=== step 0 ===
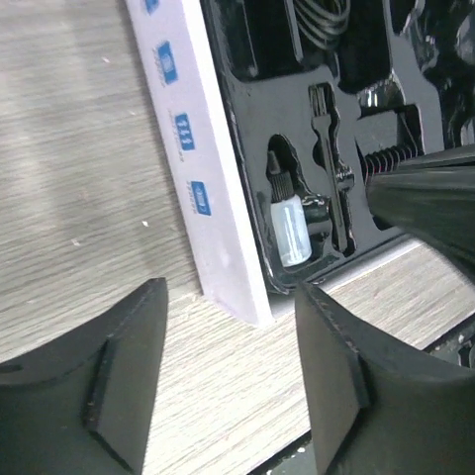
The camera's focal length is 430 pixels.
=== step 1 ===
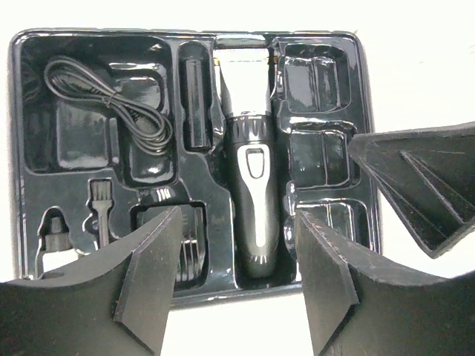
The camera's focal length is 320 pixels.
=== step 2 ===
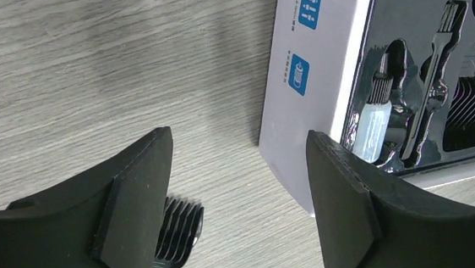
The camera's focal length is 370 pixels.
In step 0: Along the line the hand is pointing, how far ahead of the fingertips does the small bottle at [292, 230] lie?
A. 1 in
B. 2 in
B. 2 in
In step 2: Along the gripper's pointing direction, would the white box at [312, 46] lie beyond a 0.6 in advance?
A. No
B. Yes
B. Yes
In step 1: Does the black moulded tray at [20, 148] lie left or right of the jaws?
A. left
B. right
A. left
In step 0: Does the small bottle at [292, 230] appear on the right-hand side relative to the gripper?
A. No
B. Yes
B. Yes
